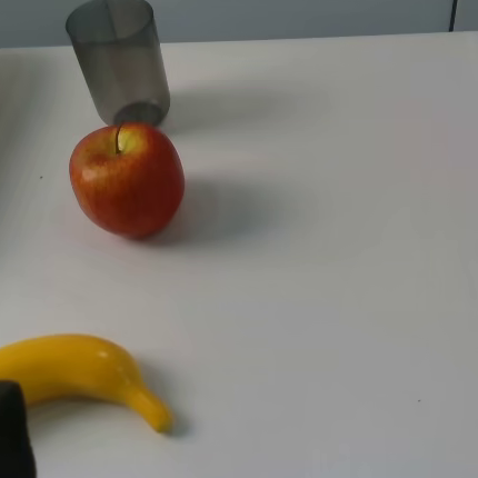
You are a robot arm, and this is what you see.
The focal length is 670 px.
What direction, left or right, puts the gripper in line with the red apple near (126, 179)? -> Left.
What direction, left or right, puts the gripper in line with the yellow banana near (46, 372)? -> Left.
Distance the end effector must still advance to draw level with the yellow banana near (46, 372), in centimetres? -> 22 centimetres.
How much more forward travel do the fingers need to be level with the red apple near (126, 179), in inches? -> 13 inches.
